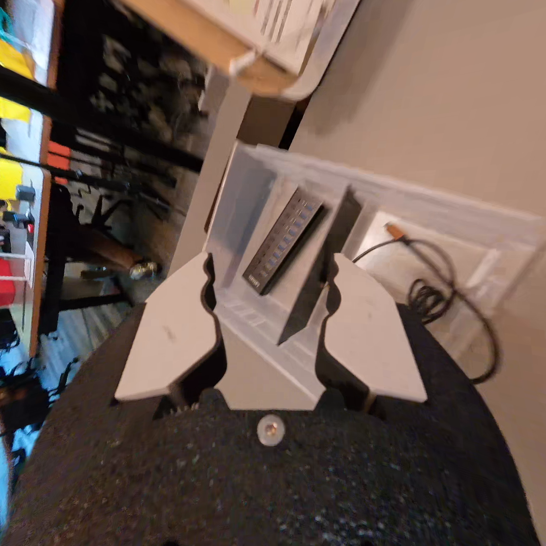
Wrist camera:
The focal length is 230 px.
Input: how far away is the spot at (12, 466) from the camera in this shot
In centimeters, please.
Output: Estimated at 188.1 cm.
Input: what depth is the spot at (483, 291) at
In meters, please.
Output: Its depth is about 0.193 m.
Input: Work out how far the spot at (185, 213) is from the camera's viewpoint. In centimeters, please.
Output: I'd say 153.8 cm.
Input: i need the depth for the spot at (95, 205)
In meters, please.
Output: Maybe 2.159 m.
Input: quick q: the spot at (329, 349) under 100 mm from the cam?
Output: yes
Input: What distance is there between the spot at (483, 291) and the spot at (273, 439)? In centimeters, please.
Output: Roughly 22.8 cm in a straight line.
